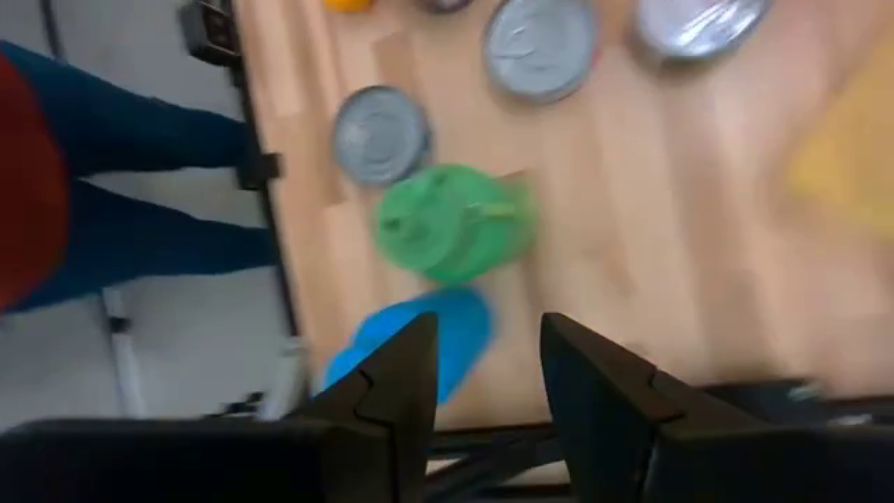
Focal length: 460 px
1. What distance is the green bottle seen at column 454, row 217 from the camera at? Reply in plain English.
That's 268 mm.
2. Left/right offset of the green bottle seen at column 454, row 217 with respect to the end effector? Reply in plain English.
For the green bottle seen at column 454, row 217: 7 mm to the left.
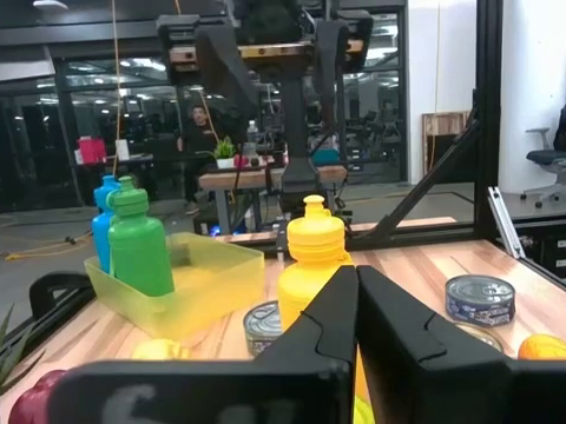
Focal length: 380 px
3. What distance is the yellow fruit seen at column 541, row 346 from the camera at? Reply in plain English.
That's 354 mm.
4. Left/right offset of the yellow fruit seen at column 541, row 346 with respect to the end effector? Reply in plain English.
For the yellow fruit seen at column 541, row 346: 191 mm to the right.
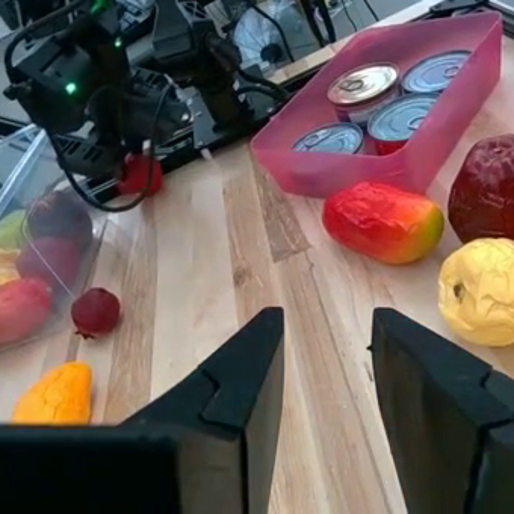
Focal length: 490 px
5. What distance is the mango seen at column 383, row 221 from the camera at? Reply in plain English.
That's 383 mm.
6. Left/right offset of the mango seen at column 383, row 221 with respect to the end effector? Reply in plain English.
For the mango seen at column 383, row 221: 67 mm to the right.
